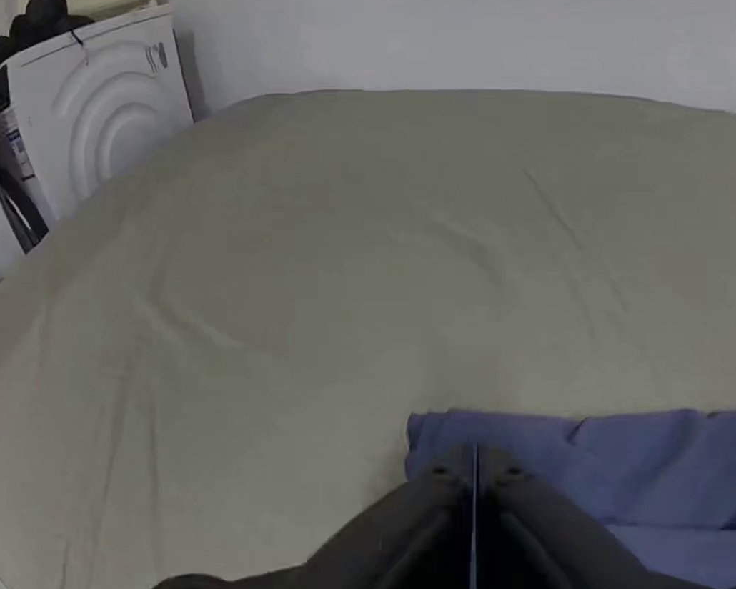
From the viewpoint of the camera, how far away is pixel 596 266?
1.023 feet

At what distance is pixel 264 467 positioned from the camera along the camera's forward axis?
24.1 cm

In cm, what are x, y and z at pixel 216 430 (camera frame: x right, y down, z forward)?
(-10.9, 9.3, 26.8)

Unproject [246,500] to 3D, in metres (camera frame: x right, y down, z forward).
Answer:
(-0.081, 0.123, 0.227)

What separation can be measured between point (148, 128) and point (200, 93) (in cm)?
31.7

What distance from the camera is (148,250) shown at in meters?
0.474

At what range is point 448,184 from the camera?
46.7cm

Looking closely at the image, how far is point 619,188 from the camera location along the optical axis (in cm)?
41.0

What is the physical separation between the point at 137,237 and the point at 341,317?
362 mm

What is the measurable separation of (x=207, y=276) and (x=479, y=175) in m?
0.337

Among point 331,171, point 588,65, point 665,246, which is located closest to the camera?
point 665,246

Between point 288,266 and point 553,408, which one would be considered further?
point 288,266

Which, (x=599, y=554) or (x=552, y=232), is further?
(x=552, y=232)

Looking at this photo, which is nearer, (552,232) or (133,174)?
(552,232)

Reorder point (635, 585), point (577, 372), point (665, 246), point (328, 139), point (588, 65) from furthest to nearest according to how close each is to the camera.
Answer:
point (588, 65), point (328, 139), point (665, 246), point (577, 372), point (635, 585)

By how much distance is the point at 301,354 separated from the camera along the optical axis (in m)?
0.304

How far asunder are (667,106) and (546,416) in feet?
3.095

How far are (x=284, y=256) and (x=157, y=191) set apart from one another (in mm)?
376

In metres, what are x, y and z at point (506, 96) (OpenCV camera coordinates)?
(0.294, -0.452, 0.809)

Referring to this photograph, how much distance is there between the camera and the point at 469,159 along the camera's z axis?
1.714ft

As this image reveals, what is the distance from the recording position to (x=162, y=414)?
0.286 meters

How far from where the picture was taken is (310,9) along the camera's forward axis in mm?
934

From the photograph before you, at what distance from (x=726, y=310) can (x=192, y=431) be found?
427mm
